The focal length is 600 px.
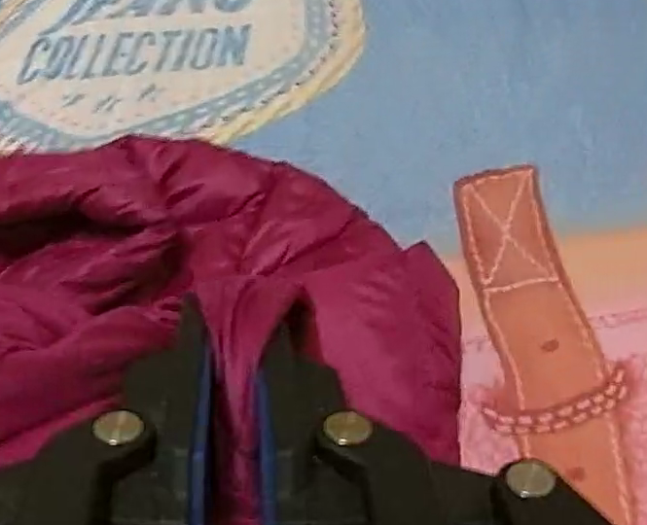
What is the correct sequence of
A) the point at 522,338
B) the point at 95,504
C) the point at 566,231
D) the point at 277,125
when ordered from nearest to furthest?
the point at 95,504 < the point at 522,338 < the point at 566,231 < the point at 277,125

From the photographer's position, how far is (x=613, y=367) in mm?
219

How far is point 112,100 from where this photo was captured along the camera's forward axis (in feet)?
1.134

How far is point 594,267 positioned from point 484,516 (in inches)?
8.17

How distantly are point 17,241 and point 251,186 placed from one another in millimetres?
110

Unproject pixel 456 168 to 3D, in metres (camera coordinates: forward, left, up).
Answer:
(0.297, -0.069, 0.046)

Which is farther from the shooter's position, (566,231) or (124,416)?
(566,231)

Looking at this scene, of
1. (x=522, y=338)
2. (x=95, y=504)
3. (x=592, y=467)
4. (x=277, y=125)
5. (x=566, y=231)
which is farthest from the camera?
(x=277, y=125)

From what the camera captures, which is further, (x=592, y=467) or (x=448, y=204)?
(x=448, y=204)

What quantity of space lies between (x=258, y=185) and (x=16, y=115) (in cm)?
20.4

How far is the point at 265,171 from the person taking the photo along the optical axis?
25.3 centimetres

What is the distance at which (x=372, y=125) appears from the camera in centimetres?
31.9

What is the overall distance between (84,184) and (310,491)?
8.00 inches

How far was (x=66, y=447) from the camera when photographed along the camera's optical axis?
0.071 metres

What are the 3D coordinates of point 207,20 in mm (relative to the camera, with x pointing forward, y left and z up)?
(398, 81, 173)

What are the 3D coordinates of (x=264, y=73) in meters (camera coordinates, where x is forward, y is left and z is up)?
(0.356, 0.036, 0.117)

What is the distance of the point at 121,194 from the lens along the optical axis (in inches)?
9.35

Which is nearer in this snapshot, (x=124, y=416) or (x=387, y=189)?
(x=124, y=416)

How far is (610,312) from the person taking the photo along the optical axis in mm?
236

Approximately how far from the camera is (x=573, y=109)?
321 millimetres

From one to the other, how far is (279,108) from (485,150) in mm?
119

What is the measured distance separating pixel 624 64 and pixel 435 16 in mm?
139

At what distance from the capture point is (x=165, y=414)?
0.082m
